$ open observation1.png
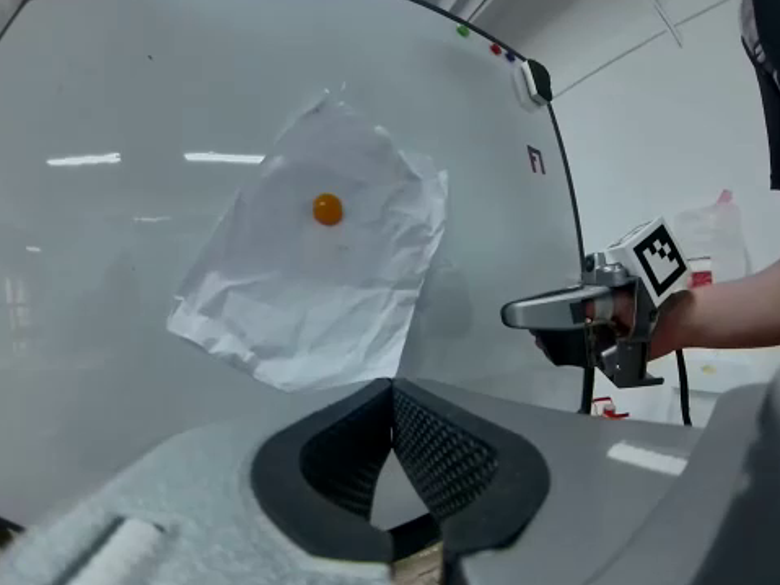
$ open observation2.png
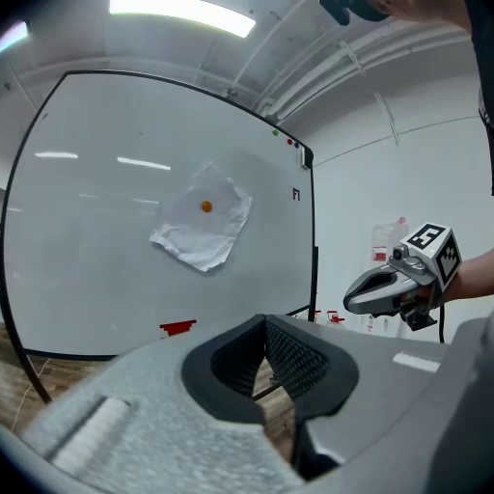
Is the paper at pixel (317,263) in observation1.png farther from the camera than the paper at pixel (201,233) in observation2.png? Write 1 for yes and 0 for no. 0
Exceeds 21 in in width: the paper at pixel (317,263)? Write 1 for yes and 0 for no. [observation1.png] 0
